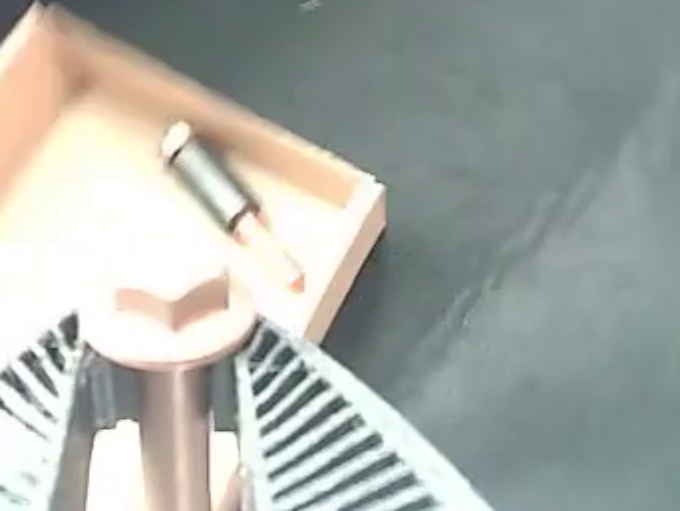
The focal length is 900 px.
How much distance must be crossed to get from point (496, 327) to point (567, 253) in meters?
0.037

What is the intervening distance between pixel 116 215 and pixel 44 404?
22.7cm

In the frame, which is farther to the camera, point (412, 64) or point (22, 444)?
point (412, 64)

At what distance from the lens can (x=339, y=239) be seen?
0.947ft

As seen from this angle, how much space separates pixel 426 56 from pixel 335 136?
0.048 m

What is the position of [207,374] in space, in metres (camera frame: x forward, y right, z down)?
(0.118, -0.017, 0.015)

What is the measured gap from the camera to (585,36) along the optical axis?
350 mm

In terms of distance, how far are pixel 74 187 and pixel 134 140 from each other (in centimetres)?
2.8

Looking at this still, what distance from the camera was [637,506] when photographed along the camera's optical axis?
0.304 m

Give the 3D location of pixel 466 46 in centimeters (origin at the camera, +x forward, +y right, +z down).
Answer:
(34.9, 4.8, -8.0)

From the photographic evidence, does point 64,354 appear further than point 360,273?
No

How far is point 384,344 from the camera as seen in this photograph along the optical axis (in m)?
0.316

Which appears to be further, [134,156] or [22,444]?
[134,156]

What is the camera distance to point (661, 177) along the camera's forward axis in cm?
33.5

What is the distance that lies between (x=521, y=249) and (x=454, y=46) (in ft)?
0.271

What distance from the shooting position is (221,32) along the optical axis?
34.9 centimetres

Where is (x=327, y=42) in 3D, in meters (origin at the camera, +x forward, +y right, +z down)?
(0.349, -0.005, -0.083)

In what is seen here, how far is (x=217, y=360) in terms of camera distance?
117mm

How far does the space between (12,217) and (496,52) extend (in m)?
0.192

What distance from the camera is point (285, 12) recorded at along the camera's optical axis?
1.156 ft

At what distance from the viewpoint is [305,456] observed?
9.8cm
